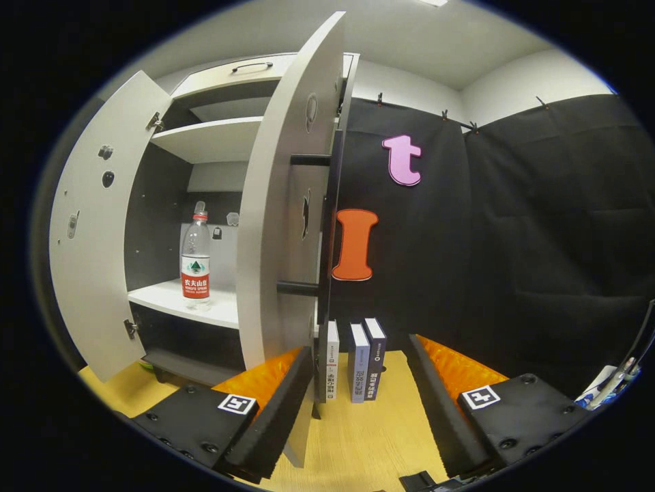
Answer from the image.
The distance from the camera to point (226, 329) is 28 in.
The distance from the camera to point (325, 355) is 15 in.
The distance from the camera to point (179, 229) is 26 in.
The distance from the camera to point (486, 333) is 30 in.
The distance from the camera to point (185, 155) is 22 in.
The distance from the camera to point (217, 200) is 27 in.
